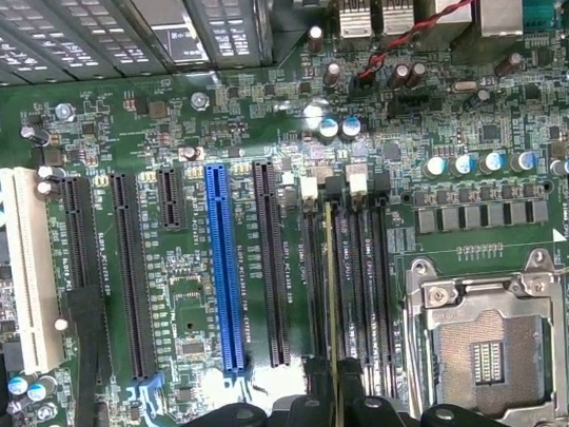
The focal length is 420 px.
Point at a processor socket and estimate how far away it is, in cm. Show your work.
Position in the image: (485, 356)
Edge pixels: (414, 354), (566, 344)
Apparent size = √((566 − 414)² + (354 − 344)²) = 152 px
Physical size ≈ 7.3 cm
Distance = focal length × physical size ÷ apparent size = 420 × 7.3 ÷ 152 = 20.2 cm
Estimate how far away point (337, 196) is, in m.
0.172
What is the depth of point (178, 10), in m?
0.132
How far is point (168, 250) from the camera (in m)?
0.185
